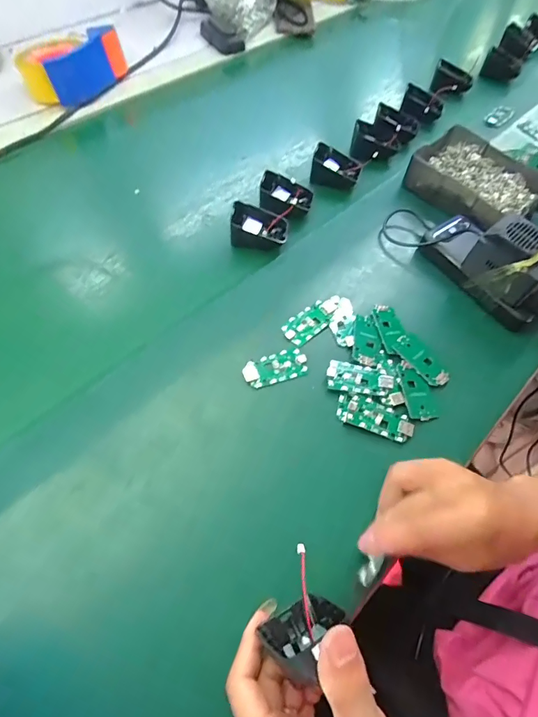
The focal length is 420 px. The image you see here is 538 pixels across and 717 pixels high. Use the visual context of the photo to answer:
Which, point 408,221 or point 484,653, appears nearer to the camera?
point 484,653

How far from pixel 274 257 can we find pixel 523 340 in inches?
11.68

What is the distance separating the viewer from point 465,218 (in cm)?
51.7

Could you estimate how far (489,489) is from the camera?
0.297 meters

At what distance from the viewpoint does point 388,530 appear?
29.3cm

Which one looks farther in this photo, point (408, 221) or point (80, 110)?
point (80, 110)

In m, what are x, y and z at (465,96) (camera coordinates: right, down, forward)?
(0.350, -0.466, 0.743)

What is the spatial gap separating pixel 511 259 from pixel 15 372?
68.6 cm

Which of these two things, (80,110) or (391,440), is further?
(80,110)

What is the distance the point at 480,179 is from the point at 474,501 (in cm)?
46.4

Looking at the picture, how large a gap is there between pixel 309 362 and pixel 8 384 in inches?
19.47

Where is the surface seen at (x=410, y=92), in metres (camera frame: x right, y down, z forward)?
(0.229, -0.428, 0.675)

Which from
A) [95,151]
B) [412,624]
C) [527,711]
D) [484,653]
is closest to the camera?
[527,711]

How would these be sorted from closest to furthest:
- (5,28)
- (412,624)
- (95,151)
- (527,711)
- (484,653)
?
(527,711)
(484,653)
(412,624)
(95,151)
(5,28)

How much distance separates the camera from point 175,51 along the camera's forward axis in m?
0.830

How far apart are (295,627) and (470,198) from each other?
51.4 centimetres

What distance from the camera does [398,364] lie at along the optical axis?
0.425m

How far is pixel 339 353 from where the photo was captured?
427 mm

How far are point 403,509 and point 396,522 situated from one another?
1.1 centimetres

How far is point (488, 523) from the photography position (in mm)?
270

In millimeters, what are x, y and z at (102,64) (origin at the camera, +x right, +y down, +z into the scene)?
(-255, -450, 650)

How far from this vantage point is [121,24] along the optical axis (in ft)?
2.900

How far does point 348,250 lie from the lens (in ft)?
1.720
